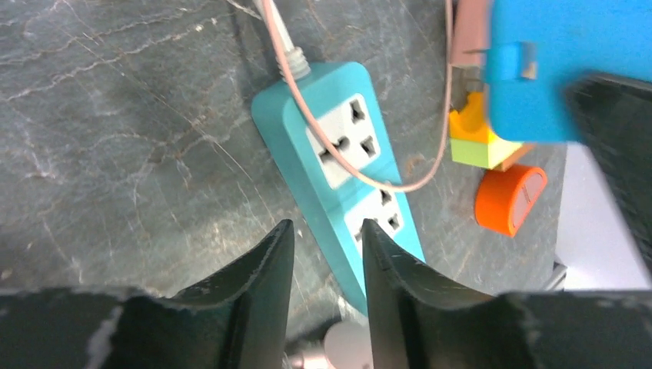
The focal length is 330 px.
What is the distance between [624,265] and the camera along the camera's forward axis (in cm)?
42.1

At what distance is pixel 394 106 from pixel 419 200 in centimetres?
7.5

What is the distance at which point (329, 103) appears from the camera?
141mm

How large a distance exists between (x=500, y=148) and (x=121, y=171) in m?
0.225

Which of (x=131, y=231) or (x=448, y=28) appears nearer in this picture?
(x=131, y=231)

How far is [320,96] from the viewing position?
5.43 inches

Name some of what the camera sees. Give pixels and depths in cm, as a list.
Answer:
- orange cylinder (509, 198): 26.4 cm

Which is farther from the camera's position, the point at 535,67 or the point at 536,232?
the point at 536,232

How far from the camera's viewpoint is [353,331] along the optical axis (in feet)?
0.698

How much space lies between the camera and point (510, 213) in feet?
0.875

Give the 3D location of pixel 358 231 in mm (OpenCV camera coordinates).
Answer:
(14, 24, 171)

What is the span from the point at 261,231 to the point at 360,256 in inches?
2.12

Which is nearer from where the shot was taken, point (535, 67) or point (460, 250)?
point (535, 67)

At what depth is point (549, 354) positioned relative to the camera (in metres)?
0.030

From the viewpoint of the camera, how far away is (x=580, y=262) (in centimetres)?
46.1

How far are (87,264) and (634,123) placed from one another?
0.679ft

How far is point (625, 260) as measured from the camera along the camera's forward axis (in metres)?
0.417

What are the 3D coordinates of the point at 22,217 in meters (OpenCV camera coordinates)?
(-0.109, 0.011, 0.116)
